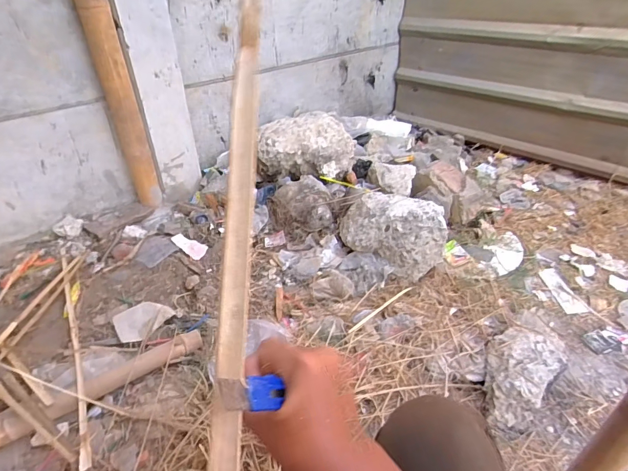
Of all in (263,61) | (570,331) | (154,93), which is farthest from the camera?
(263,61)

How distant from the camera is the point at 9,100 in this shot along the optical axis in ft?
3.81

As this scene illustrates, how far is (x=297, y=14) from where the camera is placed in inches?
63.96

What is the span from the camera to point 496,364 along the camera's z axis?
91.3 cm

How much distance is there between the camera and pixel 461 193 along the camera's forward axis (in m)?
1.36

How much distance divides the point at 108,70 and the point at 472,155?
1.58 meters

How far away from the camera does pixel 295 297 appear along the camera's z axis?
1170 millimetres

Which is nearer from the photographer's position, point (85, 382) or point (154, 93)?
point (85, 382)

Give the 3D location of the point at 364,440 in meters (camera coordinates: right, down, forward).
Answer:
(0.040, 0.160, 0.300)

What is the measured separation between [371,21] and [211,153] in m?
1.03

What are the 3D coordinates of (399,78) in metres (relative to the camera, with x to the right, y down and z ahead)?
(0.481, -0.877, 2.132)

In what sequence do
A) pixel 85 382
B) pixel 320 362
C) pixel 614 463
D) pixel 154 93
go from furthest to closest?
pixel 154 93, pixel 85 382, pixel 614 463, pixel 320 362

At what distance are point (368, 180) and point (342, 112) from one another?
63.2 centimetres

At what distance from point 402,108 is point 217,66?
1.10 meters

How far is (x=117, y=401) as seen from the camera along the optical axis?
887mm

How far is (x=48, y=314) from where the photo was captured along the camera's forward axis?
109.8 centimetres

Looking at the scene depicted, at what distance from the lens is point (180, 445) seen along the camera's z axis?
798 mm

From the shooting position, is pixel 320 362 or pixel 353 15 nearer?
pixel 320 362

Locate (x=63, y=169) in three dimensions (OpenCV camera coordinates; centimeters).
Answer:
(-84.7, -22.4, 133.9)

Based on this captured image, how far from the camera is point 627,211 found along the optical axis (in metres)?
1.42

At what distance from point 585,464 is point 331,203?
40.62 inches

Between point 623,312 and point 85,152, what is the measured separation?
5.841 feet

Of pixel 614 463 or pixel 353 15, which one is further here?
pixel 353 15
